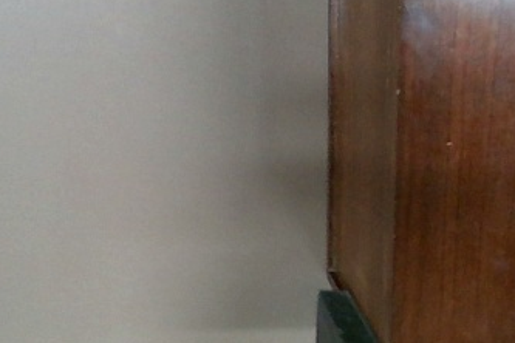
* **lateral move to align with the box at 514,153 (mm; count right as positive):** 246
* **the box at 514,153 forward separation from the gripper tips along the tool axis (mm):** 255
